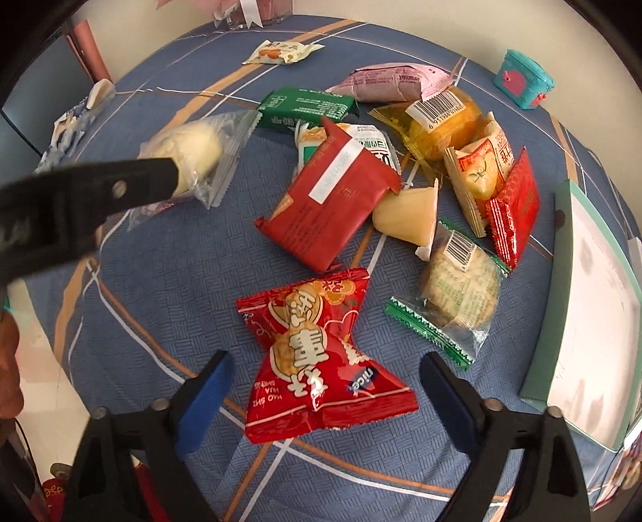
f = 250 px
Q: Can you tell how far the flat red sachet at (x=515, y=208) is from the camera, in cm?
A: That's 12.7 cm.
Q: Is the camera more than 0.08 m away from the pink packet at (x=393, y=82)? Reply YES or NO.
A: YES
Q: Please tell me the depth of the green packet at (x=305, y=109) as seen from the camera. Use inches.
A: Estimated at 5.8 in.
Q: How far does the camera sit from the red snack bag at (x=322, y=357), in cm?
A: Estimated at 8.9 cm.
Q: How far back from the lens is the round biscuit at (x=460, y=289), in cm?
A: Somewhere near 12.3 cm.
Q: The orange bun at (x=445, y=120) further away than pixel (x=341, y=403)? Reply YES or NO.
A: YES
